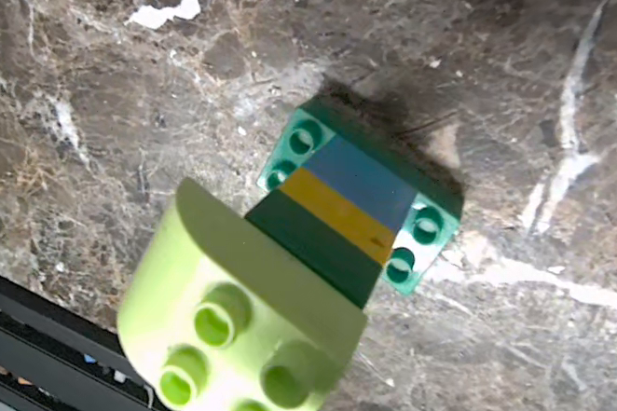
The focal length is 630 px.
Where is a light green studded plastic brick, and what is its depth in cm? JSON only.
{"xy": [239, 334], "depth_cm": 11.6}
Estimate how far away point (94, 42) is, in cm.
25.2
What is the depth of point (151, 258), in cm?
12.7
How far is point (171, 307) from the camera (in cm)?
12.3
